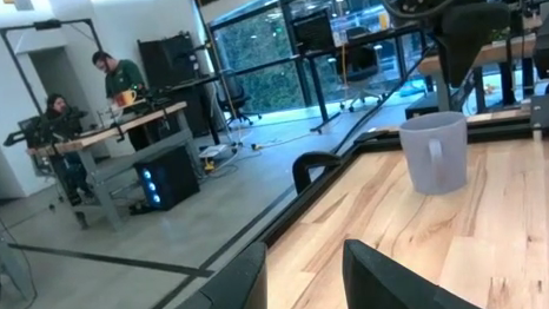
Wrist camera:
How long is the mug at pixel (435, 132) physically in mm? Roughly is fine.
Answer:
126 mm
